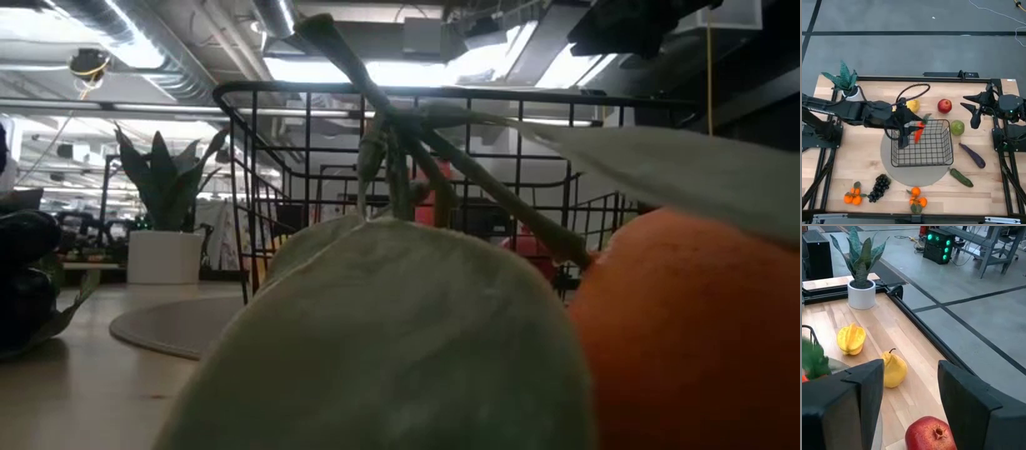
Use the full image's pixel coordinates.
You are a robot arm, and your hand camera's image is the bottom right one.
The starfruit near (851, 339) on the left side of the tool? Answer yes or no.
yes
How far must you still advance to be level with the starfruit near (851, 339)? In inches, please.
14.4
